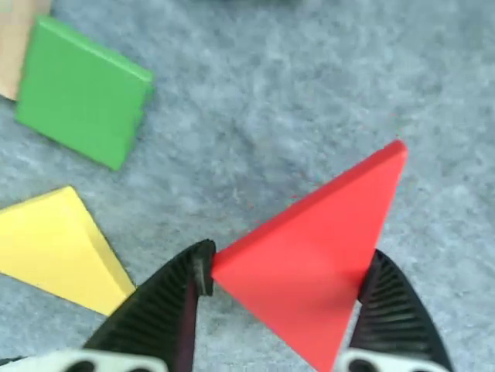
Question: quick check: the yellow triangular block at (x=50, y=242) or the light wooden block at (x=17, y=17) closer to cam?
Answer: The light wooden block

